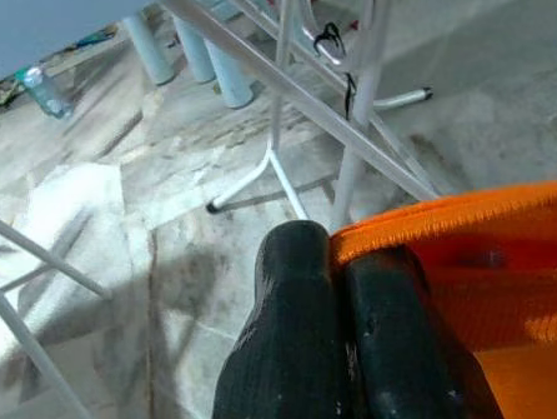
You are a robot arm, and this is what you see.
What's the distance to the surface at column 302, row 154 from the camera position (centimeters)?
125.8 cm, roughly.
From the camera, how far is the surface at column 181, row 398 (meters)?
Estimated at 0.930 m.
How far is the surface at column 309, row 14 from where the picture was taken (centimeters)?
Estimated at 81.0 cm.
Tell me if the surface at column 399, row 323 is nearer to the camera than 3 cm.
no
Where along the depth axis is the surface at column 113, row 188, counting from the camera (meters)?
The surface at column 113, row 188 sits about 1.465 m away.
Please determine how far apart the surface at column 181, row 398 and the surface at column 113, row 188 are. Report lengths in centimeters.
They're about 73.5 cm apart.
